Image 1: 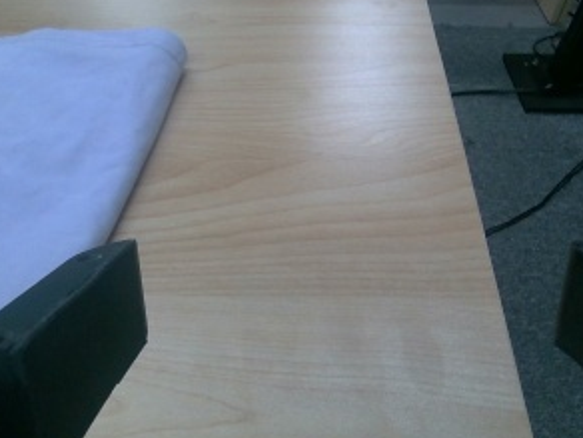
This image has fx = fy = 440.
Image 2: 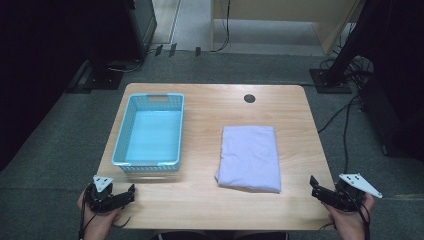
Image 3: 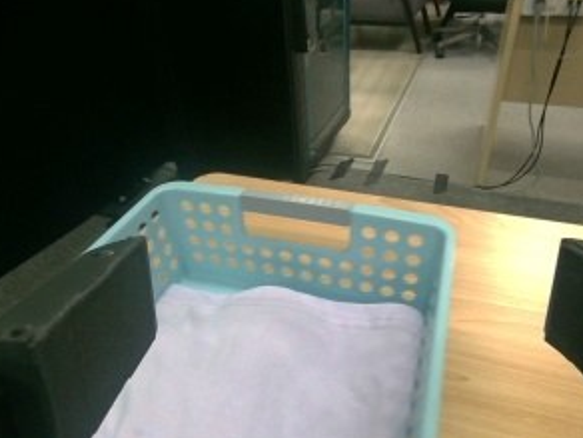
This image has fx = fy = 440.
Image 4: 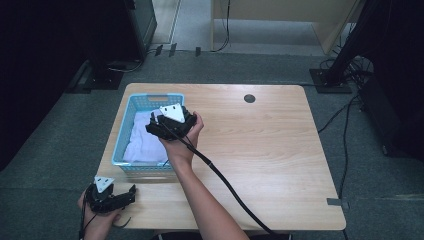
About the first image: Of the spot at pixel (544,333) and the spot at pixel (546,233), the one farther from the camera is the spot at pixel (546,233).
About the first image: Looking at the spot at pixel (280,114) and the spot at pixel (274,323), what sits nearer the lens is the spot at pixel (274,323).
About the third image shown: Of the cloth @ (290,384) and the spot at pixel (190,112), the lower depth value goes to the cloth @ (290,384).
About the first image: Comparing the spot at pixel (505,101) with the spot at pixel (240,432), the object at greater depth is the spot at pixel (505,101).
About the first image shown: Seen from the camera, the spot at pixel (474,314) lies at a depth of 7.0in.
